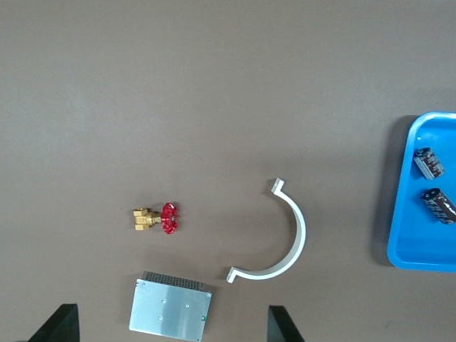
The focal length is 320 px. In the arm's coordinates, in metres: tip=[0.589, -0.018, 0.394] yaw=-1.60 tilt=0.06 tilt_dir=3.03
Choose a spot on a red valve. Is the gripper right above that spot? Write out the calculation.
Red valve: at (169, 214)
Spot straight below the gripper: (188, 203)
Error right in the image ≈ -0.031 m
Error up in the image ≈ -0.010 m
Image right, in the arm's axes = (cos(yaw), sin(yaw)) = (cos(-1.60), sin(-1.60)) = (-0.029, -1.000)
Image up, in the arm's axes = (-sin(yaw), cos(yaw)) = (1.000, -0.029)
Move = error right * image right + error up * image up = -0.031 * (-0.029, -1.000) + (-0.010) * (1.000, -0.029) = (-0.009, 0.031) m
Target = tip + move = (0.589, -0.018) + (-0.009, 0.031) = (0.580, 0.013) m
Length of the move = sqrt((-0.009)^2 + 0.031^2) = 0.032 m
Lined up (within 0.02 m)? 0.032 >= 0.02, so no
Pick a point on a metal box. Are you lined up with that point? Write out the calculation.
Metal box: at (171, 305)
Spot straight below the gripper: (188, 203)
Error right in the image ≈ -0.033 m
Error up in the image ≈ -0.172 m
Image right, in the arm's axes = (cos(yaw), sin(yaw)) = (cos(-1.60), sin(-1.60)) = (-0.029, -1.000)
Image up, in the arm's axes = (-sin(yaw), cos(yaw)) = (1.000, -0.029)
Move = error right * image right + error up * image up = -0.033 * (-0.029, -1.000) + (-0.172) * (1.000, -0.029) = (-0.171, 0.038) m
Target = tip + move = (0.589, -0.018) + (-0.171, 0.038) = (0.418, 0.020) m
Length of the move = sqrt((-0.171)^2 + 0.038^2) = 0.175 m
Lined up (within 0.02 m)? 0.175 >= 0.02, so no
